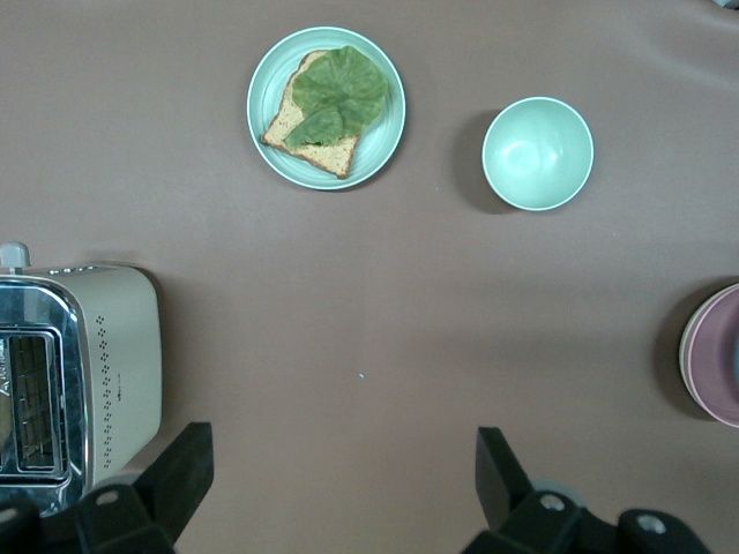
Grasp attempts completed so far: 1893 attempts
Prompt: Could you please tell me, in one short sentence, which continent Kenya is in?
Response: Kenya is in Africa.

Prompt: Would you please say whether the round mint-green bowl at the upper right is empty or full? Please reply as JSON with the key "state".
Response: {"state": "empty"}

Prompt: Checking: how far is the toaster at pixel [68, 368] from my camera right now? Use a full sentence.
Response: The scene depth at the toaster at pixel [68, 368] is 0.433 meters.

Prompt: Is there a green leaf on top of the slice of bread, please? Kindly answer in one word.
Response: Yes

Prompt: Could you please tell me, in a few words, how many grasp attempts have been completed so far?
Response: 1893 attempts

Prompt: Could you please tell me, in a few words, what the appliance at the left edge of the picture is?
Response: A toaster

